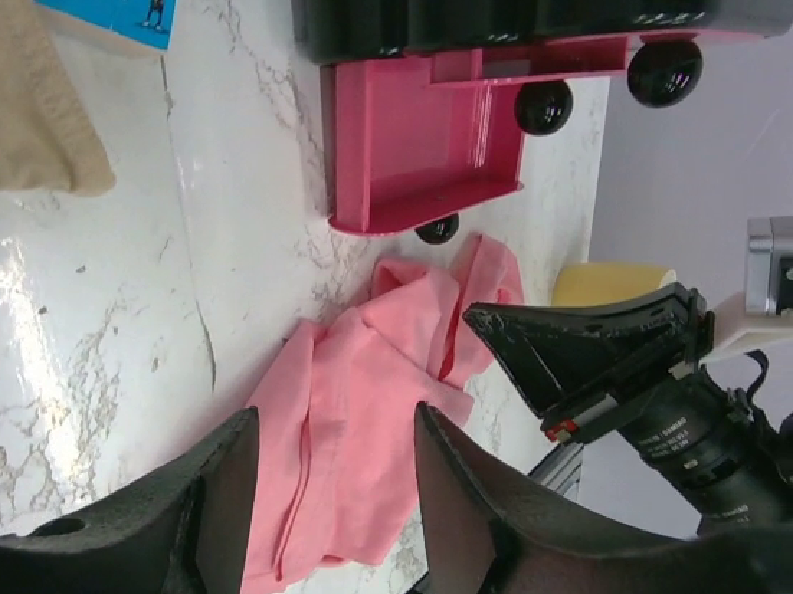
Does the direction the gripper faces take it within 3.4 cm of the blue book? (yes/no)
No

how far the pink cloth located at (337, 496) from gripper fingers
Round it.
Around 23 cm

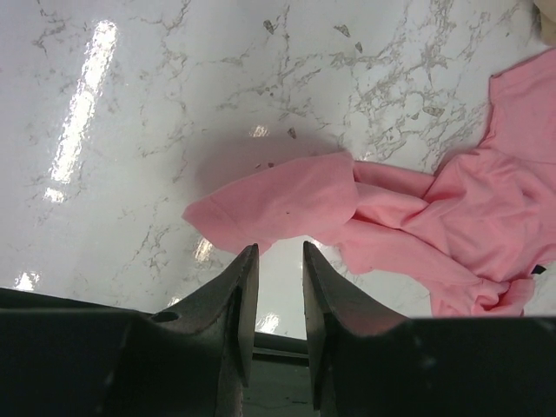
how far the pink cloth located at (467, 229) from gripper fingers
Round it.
Around 36 cm

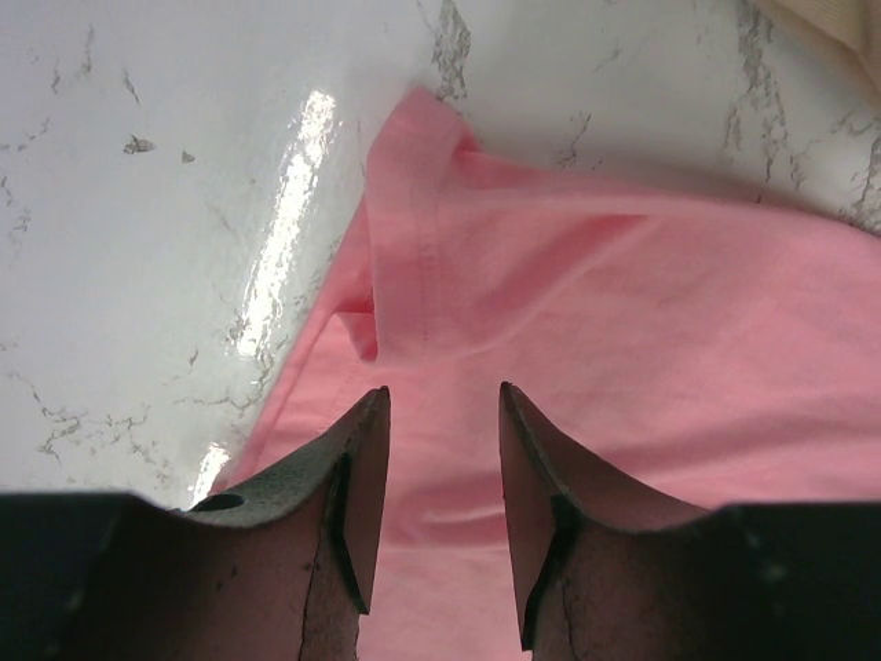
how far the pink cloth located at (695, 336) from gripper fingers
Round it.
Around 11 cm

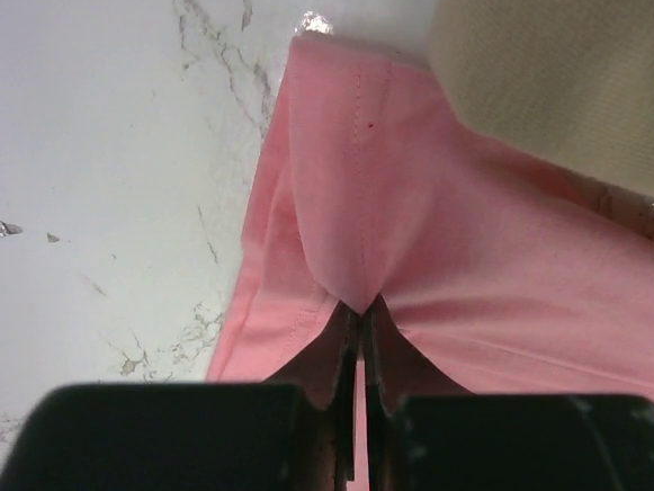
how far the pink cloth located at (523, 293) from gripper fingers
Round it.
Around 5 cm

